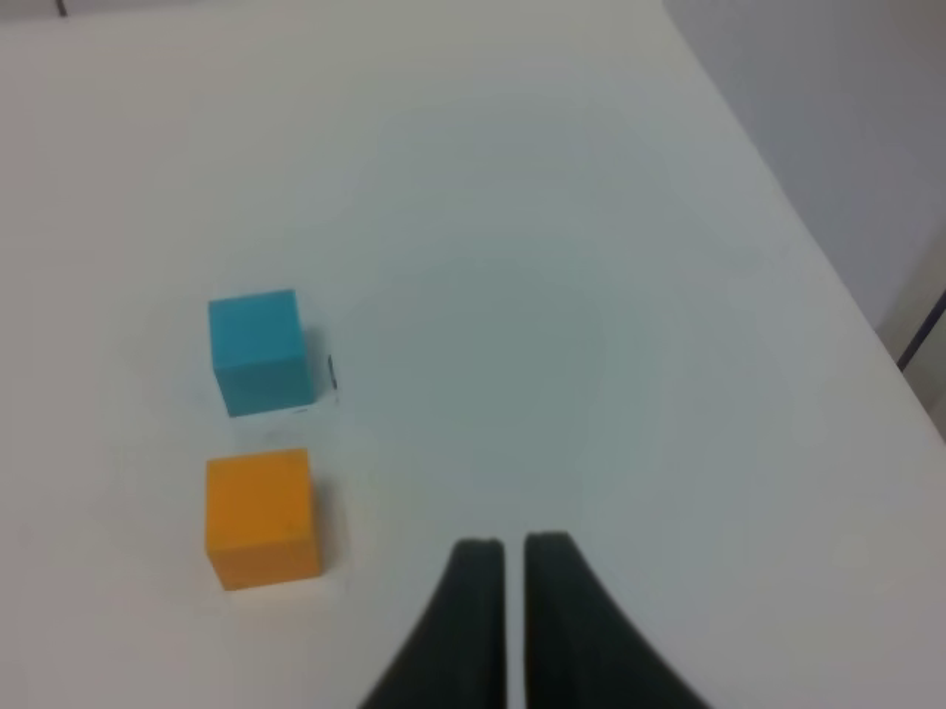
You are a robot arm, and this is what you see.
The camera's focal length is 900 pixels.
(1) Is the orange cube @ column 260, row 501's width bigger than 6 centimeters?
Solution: no
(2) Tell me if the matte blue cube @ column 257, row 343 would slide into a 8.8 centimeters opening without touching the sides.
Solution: yes
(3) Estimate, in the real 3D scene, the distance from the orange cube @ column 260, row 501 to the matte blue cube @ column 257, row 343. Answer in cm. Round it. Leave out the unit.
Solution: 8
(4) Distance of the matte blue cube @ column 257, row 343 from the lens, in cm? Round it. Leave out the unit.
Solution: 40
